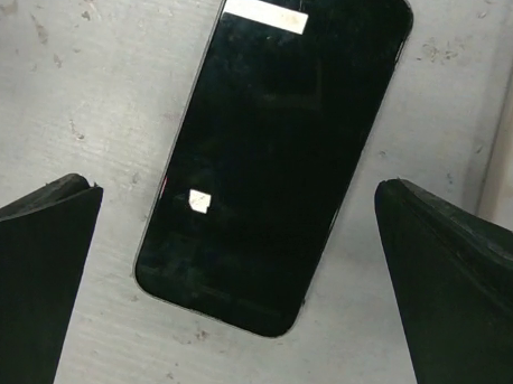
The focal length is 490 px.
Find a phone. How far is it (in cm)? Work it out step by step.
Pixel: (311, 26)
Edges: (186, 113), (353, 173)
Span in the image = sqrt((353 - 186)^2 + (173 - 113)^2) = 177 px
Real span ≈ 7.0 cm
Depth = focal length * real span / span in the image = 490 * 7.0 / 177 = 19.4 cm
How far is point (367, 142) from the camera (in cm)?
19.4
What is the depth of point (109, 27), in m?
0.20
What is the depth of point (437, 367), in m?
0.10
